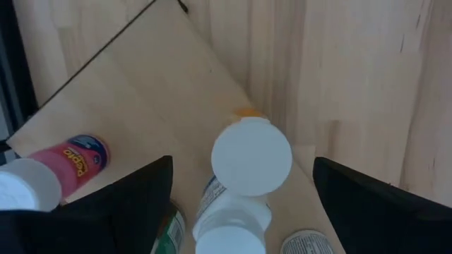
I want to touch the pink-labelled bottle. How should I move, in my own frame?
Move 12.0 cm left, 1.7 cm down and 1.9 cm forward.

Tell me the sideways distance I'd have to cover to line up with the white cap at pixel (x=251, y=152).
That's 0.3 cm right.

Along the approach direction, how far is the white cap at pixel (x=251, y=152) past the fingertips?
Close to 1.7 cm.

